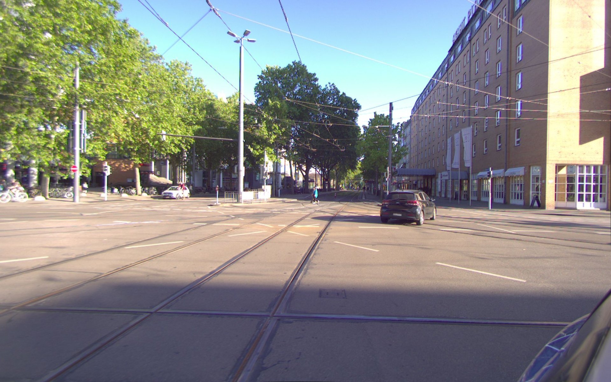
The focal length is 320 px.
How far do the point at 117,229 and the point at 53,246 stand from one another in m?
2.40

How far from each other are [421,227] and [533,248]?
383cm

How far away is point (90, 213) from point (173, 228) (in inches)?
282

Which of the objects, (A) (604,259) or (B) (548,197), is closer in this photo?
(A) (604,259)

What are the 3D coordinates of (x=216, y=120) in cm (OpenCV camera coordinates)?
(-1438, -1082, 5343)

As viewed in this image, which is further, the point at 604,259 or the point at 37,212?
the point at 37,212

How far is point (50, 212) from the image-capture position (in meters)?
14.6

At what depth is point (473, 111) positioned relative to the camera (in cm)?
4477

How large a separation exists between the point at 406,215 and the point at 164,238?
9194 millimetres

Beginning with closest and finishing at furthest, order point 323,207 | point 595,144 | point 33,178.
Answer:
point 323,207
point 595,144
point 33,178

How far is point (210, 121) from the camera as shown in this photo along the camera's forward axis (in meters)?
52.8

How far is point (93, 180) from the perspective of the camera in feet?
214

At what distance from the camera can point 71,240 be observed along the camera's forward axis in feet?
25.3

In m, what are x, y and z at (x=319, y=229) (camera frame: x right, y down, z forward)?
(0.59, 1.33, 10.49)

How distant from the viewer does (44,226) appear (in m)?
10.0

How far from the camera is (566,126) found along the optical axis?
2696 cm

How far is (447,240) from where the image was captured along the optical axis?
8.75 meters

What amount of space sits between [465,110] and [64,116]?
50.9m

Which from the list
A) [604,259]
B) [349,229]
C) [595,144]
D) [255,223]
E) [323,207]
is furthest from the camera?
[595,144]

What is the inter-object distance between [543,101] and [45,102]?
4498cm

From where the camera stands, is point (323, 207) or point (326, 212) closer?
point (326, 212)

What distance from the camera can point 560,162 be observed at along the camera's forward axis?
28.2 meters

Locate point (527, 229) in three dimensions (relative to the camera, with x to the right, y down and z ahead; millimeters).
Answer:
(8103, 1458, 11322)
